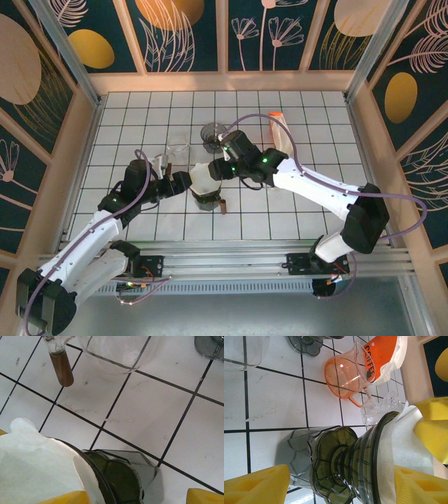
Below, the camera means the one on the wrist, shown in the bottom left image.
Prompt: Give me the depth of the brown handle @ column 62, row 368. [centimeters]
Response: Around 26.9 centimeters

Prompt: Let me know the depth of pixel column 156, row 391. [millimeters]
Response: Around 281 millimeters

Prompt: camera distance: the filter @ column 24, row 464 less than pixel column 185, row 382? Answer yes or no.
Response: Yes

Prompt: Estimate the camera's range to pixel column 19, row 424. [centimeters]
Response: Around 10.6 centimeters

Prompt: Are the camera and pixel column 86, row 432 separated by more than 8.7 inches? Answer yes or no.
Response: Yes

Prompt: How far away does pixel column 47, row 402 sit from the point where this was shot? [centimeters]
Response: Around 35.3 centimeters

